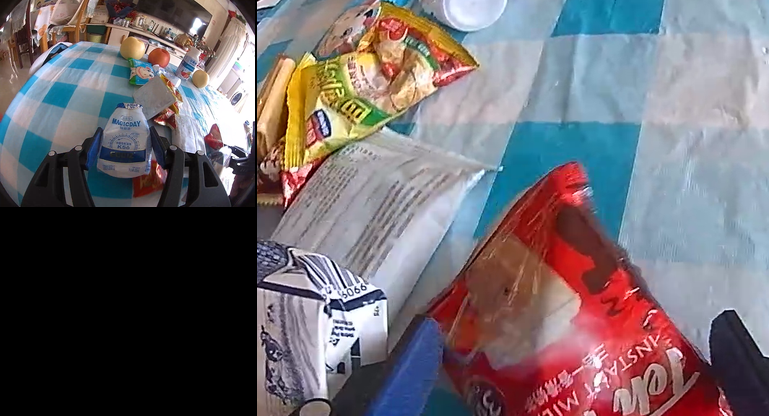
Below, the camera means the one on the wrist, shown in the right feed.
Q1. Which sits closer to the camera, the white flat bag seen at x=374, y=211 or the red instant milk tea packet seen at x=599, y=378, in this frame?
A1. The red instant milk tea packet.

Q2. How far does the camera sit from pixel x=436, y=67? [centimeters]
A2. Approx. 21.6 centimeters.

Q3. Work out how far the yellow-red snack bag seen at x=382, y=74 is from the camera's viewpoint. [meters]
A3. Approx. 0.221 meters.

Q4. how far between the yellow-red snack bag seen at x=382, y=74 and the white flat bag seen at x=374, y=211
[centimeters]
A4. Approx. 8.1 centimeters.

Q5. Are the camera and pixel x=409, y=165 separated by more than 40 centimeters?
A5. Nope.

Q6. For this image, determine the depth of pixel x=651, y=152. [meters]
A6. Approx. 0.152 meters.

